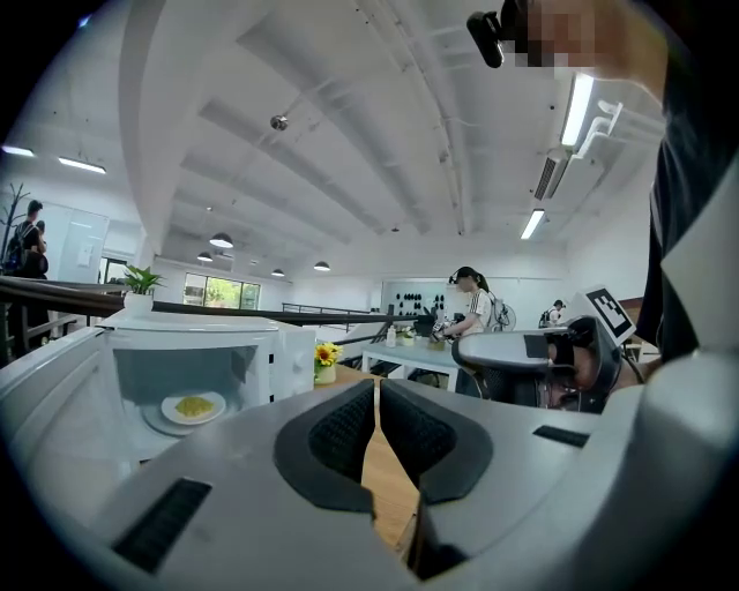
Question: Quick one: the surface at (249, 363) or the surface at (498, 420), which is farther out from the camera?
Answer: the surface at (249, 363)

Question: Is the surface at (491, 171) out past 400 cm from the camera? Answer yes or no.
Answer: no

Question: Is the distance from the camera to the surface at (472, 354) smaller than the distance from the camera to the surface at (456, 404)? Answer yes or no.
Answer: no

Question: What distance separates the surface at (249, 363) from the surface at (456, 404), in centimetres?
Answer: 43.9 cm

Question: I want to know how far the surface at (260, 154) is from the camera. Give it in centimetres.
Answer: 218.6 cm

